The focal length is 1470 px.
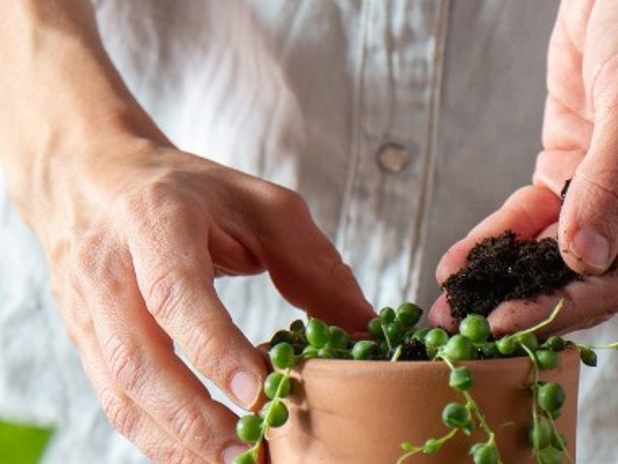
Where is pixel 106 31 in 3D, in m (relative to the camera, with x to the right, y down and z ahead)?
(-0.18, -0.17, 1.31)

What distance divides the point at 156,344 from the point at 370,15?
45cm

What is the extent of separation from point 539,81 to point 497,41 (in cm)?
5

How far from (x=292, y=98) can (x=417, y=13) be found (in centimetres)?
13

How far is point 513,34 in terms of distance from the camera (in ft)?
4.02

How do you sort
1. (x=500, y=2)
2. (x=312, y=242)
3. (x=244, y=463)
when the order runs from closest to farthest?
(x=244, y=463) < (x=312, y=242) < (x=500, y=2)

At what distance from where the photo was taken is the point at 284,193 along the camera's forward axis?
0.89m

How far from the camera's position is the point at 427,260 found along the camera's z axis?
1225 millimetres

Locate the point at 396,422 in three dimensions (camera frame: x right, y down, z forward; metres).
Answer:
(0.04, 0.09, 0.73)

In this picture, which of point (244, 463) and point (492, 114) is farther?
point (492, 114)

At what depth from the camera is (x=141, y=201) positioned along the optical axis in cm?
86

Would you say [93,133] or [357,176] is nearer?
[93,133]

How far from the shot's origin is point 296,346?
800 millimetres

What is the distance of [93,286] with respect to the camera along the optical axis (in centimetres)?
90

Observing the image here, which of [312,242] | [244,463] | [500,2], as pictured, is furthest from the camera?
[500,2]

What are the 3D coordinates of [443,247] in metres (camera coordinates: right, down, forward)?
(0.11, 0.01, 1.23)

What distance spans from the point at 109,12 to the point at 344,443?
2.18ft

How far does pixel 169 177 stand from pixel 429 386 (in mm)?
231

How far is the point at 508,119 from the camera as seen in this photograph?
1.23 m

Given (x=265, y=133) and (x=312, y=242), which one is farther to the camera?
(x=265, y=133)

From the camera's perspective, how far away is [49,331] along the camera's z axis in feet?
4.34

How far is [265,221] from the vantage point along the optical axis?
0.89m

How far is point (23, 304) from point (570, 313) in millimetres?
633
